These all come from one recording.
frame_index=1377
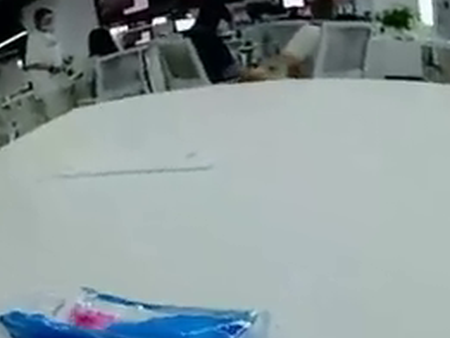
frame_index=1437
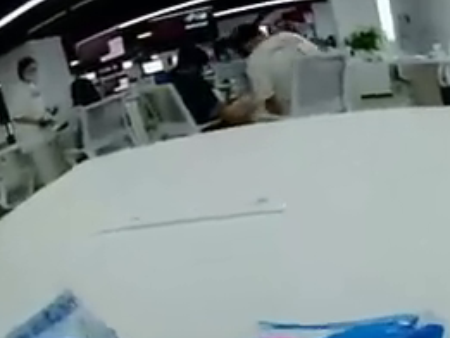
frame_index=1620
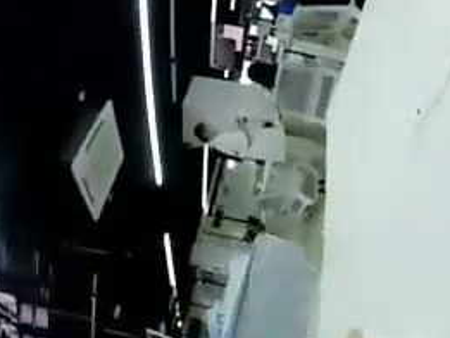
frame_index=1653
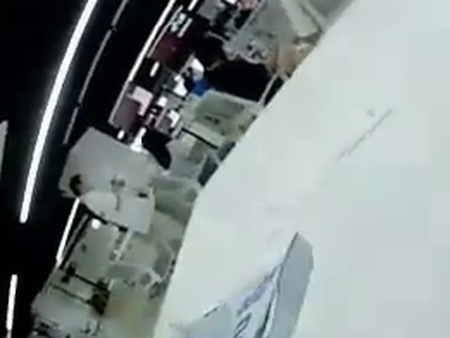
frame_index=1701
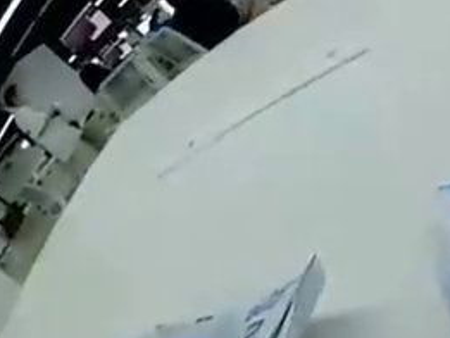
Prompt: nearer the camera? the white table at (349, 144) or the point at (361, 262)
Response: The point at (361, 262)

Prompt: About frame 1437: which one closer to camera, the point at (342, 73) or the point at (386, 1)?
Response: The point at (342, 73)

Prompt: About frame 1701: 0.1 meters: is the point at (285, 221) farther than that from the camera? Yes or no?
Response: Yes

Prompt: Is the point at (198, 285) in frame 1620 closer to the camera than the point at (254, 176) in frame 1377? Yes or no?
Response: No

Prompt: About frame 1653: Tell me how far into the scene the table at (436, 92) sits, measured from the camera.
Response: 0.35 meters

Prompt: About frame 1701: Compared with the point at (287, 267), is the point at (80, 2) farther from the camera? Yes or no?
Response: Yes

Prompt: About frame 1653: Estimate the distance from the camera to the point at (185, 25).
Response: 3.28 meters

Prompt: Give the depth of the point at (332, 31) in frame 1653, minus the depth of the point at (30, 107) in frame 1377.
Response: -2.54 meters

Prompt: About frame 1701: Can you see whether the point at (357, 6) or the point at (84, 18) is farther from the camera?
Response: The point at (84, 18)

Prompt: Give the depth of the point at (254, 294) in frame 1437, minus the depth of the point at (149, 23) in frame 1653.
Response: -5.05 meters

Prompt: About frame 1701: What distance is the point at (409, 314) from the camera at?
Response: 0.12 meters

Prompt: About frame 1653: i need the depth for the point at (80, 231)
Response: 5.25 meters

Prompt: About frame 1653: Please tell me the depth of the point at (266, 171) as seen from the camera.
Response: 0.74 meters

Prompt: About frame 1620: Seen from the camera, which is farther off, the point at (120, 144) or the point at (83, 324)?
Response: The point at (120, 144)

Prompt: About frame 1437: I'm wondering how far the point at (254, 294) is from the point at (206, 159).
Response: 0.51 meters

